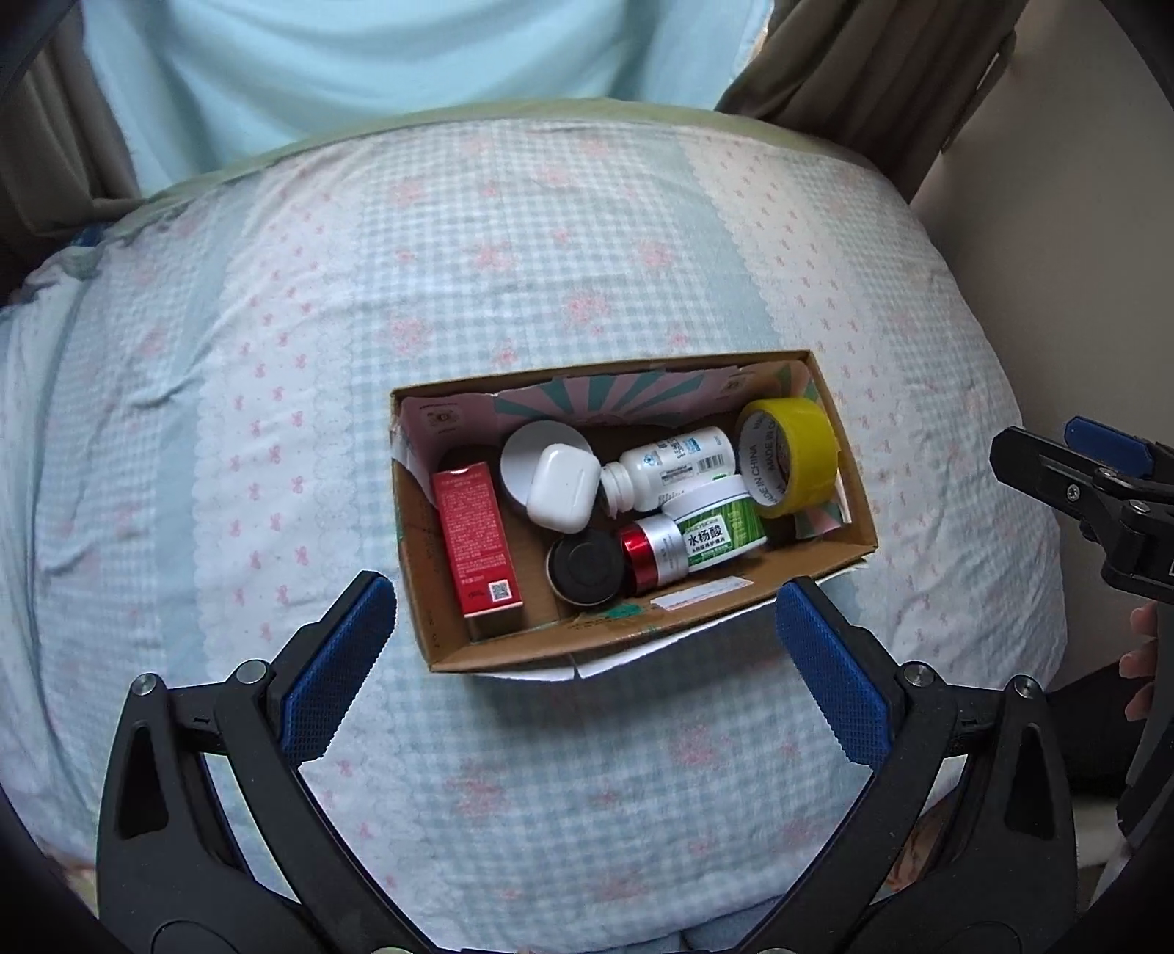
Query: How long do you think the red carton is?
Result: ~10.1 centimetres
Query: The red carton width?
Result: ~4.1 centimetres
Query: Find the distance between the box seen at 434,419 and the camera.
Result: ~29.6 centimetres
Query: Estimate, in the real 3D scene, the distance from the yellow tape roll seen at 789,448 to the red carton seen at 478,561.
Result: ~22.8 centimetres
